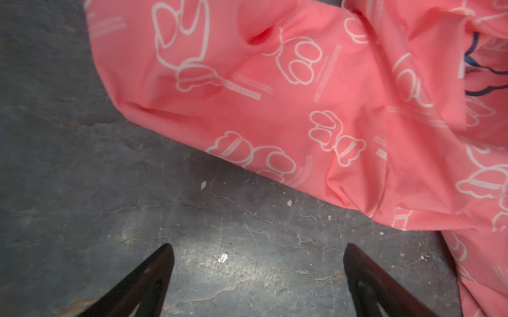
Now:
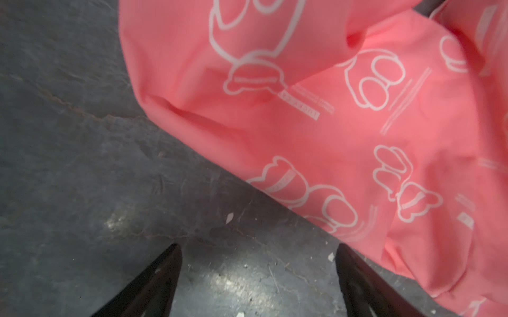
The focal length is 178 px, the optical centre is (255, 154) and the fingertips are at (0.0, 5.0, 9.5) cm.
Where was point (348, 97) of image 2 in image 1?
[282, 78]
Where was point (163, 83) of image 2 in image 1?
[132, 92]
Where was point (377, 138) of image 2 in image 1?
[311, 106]
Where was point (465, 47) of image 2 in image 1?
[364, 24]
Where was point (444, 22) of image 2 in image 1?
[349, 6]
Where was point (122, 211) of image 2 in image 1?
[119, 192]
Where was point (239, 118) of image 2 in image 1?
[195, 108]
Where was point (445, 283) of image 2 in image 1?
[374, 204]
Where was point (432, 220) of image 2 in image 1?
[362, 160]
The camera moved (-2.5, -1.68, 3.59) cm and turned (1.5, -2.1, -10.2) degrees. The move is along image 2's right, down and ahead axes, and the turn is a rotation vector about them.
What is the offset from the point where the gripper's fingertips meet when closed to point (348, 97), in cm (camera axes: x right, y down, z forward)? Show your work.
Match in image 1: (282, 78)
Lens distortion: small
Corrected for the turn = (282, 78) rotated by (-1.5, 2.1, 10.2) degrees = (301, 89)
Disparity in x = 301 - 348 = -47 px
Pixels from centre = 301 - 255 = 46 px
Depth = (focal length · move right - pixels from centre · move ahead) / disparity = (178 · (-2.5) - 46 · 3.59) / (-47) = (-445 - 165.14) / (-47) = -610.14 / (-47) = 13.0 cm
Right of the camera ≈ 6.8 cm
Down from the camera ≈ -3.9 cm
Offset = (right, down, depth) - fingertips = (6.8, -3.9, 13.0) - (0.0, 5.0, 9.5) = (6.8, -8.9, 3.5) cm
Between the fingers? no
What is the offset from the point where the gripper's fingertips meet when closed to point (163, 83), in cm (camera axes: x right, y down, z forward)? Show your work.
Match in image 1: (132, 92)
Lens distortion: small
Corrected for the turn = (132, 92) rotated by (-1.5, 2.1, 10.2) degrees = (154, 79)
Disparity in x = 154 - 163 = -9 px, too small to triangulate
Depth ≈ 8.1 cm
Right of the camera ≈ -4.2 cm
Down from the camera ≈ -3.0 cm
Offset = (right, down, depth) - fingertips = (-4.2, -3.0, 8.1) - (0.0, 5.0, 9.5) = (-4.2, -8.0, -1.4) cm
Between the fingers? no
